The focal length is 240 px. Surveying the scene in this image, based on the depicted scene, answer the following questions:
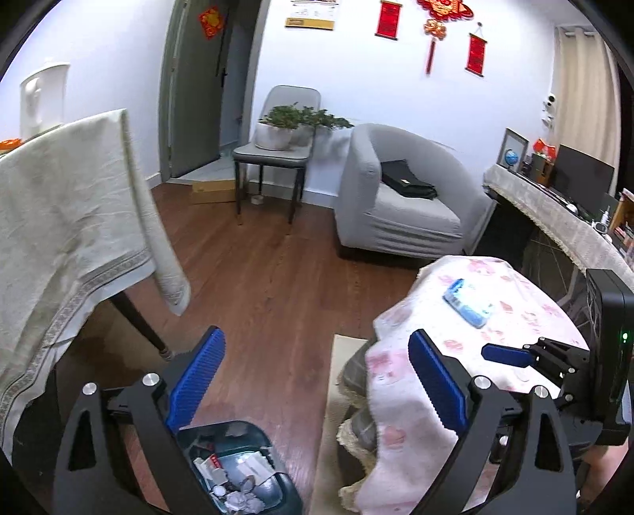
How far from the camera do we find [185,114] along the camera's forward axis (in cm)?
169.2

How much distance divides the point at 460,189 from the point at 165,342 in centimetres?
147.1

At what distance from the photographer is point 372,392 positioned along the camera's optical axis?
234mm

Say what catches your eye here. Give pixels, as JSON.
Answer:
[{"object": "bin", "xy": [253, 432]}]

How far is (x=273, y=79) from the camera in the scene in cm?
124.7

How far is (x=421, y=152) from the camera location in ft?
4.18

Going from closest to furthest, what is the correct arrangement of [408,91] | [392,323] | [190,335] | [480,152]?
[392,323]
[190,335]
[408,91]
[480,152]

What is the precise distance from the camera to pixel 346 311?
3.151 ft

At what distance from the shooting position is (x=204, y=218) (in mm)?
1380

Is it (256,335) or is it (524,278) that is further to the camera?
(256,335)

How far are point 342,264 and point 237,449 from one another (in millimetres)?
948

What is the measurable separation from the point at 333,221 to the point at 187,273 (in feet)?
3.17

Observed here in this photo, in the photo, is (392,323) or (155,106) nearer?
(392,323)

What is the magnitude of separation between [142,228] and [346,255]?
1052mm

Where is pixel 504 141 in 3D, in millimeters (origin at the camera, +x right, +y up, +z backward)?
(1350, 862, -1169)

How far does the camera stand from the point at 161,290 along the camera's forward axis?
17.31 inches

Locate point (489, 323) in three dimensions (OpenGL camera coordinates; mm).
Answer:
(250, -87, -274)

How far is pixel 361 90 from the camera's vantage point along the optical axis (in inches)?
48.23
